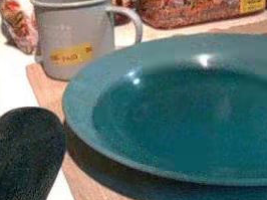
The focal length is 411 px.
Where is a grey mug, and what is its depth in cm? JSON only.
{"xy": [78, 30], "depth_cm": 38.7}
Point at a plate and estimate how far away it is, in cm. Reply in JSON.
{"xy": [233, 106], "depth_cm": 32.5}
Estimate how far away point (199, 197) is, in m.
0.24
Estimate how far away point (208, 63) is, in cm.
38.8
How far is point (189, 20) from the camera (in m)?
0.55
